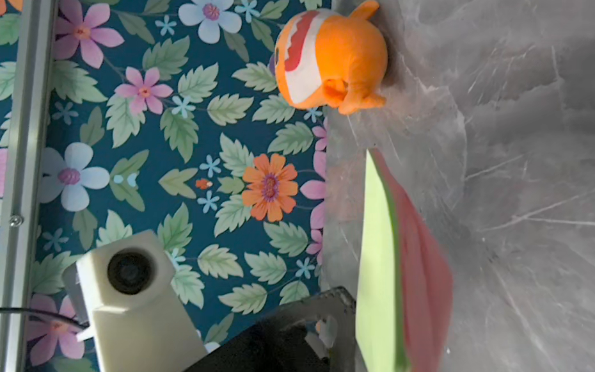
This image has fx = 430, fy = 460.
Quick one: the spot at (191,349) nearer the lens than the spot at (52,367)? Return JSON.
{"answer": true}
Estimate the camera's range to the spot at (285,366). In cm, please. Return JSON.
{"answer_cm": 22.6}
Estimate how far from the lens the spot at (13,15) is. In cm, please. Return JSON.
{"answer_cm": 66.4}
Which lies at a shorter distance from the camera: the spot at (564,299) or the spot at (87,180)? Return JSON.
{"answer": "spot at (564,299)"}
